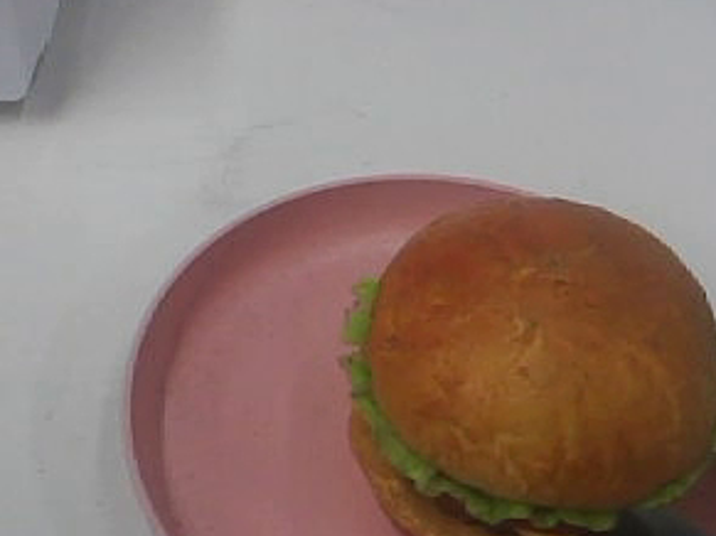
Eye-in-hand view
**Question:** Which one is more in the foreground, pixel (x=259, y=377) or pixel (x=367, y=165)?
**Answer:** Pixel (x=259, y=377)

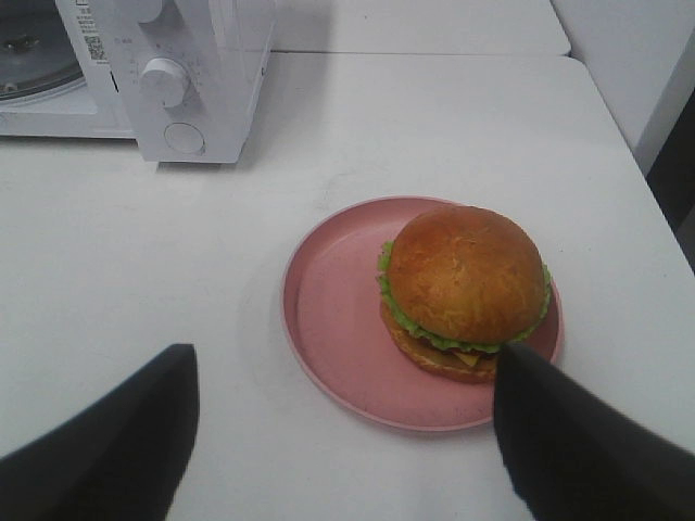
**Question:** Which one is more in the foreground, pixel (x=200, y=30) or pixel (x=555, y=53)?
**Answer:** Pixel (x=200, y=30)

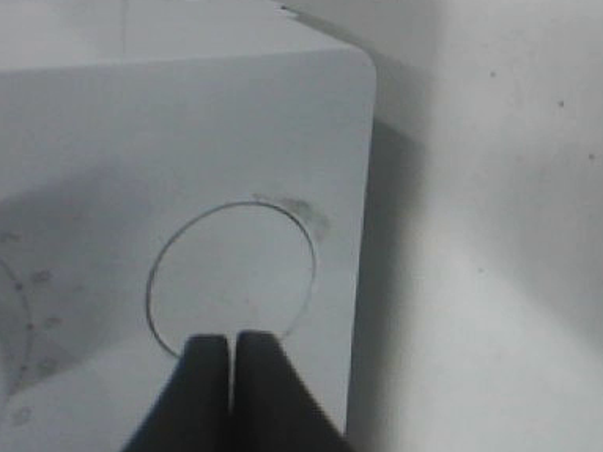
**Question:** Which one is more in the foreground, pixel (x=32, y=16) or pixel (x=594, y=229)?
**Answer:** Pixel (x=594, y=229)

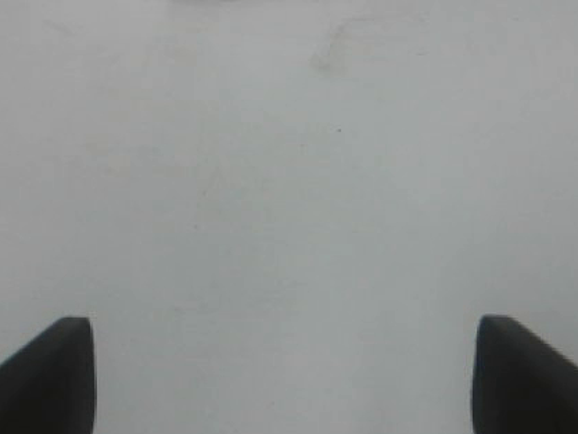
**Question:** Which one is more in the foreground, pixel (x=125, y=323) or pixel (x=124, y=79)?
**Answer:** Pixel (x=125, y=323)

